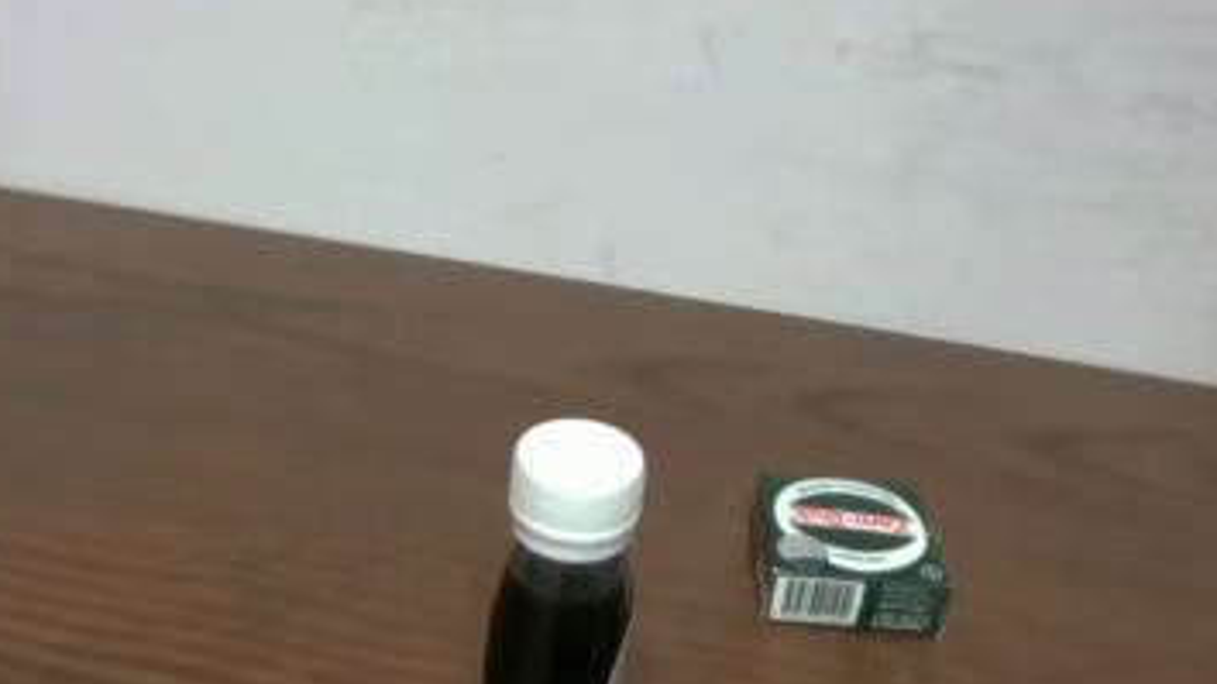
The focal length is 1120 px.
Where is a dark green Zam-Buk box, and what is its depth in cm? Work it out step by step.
Location: (850, 565)
Endpoints: (754, 545), (939, 561)
Apparent size = sqrt((939 - 754)^2 + (561 - 545)^2) = 186 px
Real size: about 6.5 cm
Depth = focal length * real size / apparent size = 1120 * 6.5 / 186 = 39.1 cm
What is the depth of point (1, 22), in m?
0.57
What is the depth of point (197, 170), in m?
0.60
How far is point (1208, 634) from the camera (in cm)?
42.2
